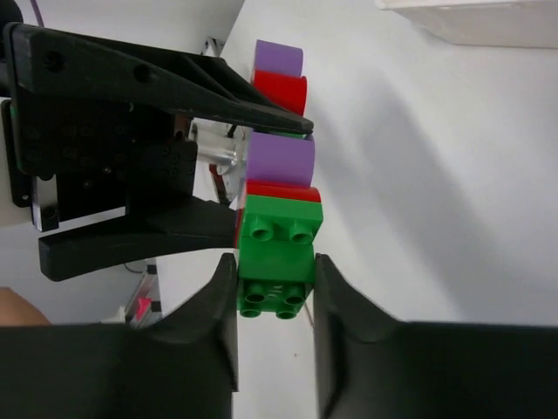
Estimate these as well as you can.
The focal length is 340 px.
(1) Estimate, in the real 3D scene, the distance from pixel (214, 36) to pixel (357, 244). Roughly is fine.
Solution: roughly 27 inches
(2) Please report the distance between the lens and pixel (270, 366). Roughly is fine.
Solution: roughly 19 inches
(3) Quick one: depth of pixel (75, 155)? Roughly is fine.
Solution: roughly 6 inches
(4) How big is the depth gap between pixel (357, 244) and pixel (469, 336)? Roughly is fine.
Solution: roughly 14 inches
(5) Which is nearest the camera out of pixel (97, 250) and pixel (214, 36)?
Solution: pixel (97, 250)
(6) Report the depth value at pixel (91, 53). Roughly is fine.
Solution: roughly 5 inches
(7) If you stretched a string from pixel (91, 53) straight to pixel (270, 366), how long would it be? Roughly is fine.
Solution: roughly 17 inches
